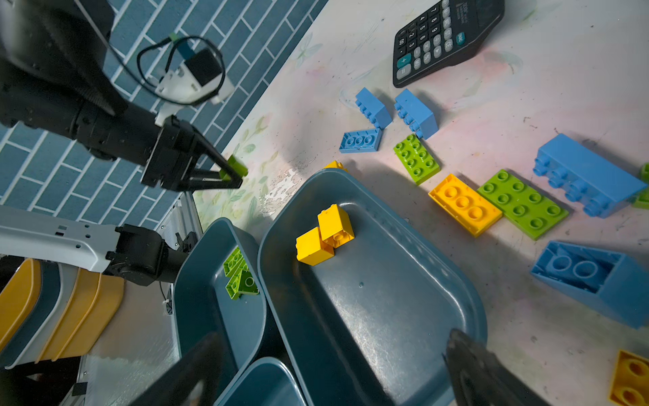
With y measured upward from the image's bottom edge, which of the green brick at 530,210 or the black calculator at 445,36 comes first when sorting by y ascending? The green brick.
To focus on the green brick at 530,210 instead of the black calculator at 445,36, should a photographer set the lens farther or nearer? Nearer.
